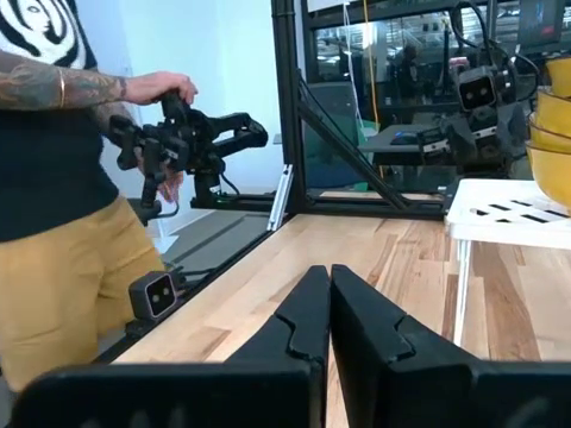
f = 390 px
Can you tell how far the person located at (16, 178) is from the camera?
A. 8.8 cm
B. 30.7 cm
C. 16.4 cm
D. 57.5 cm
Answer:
D
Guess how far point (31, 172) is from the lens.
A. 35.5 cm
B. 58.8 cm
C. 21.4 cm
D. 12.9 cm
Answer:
B
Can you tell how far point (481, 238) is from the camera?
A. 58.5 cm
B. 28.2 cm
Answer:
B
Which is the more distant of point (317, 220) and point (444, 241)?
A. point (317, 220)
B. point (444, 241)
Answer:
A
